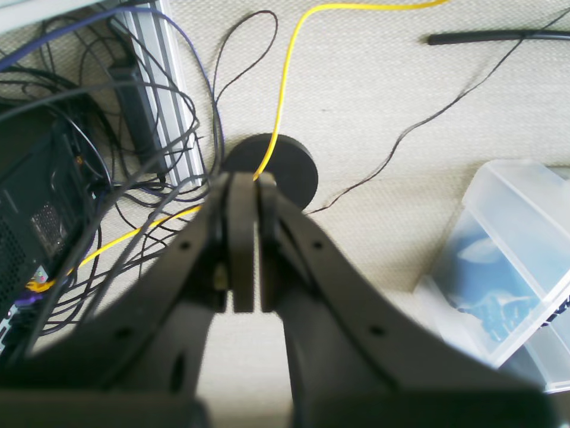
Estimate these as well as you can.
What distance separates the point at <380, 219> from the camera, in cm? That's 78.4 cm.
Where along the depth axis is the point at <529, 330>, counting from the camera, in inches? About 24.2 in from the camera.
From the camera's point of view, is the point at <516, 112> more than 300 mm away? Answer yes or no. yes
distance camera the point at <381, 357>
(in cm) Close to 5.3 cm.
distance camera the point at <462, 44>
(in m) Somewhere near 0.563 m.
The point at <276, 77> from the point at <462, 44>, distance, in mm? Roughly 309 mm in a straight line.
